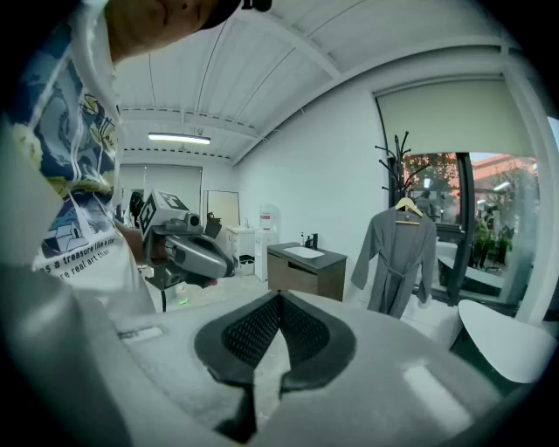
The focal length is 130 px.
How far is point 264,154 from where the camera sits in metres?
2.47

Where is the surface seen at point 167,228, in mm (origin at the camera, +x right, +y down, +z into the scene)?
(-166, 7, 157)

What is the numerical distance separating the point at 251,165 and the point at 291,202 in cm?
174.9

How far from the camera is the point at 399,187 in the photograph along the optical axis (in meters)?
0.67

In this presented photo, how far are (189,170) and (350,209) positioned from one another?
4.21 meters

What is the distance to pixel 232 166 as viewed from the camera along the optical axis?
12.680 ft

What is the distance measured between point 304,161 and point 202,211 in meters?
3.20

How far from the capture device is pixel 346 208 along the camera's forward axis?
3.960ft

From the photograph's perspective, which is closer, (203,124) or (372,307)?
(372,307)

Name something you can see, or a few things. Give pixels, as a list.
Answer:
- coat rack [398, 161]
- hanger [406, 207]

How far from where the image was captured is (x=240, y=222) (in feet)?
11.88

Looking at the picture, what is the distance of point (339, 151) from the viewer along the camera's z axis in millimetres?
1217

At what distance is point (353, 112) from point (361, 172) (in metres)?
0.69

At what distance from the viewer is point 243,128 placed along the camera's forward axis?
7.216 feet

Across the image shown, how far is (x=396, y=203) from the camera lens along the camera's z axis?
100.5 centimetres

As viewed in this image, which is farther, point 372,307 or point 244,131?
point 244,131

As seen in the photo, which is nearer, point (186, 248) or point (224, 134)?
point (186, 248)

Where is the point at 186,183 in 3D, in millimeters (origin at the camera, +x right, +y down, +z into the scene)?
(-2744, -1160, 3254)
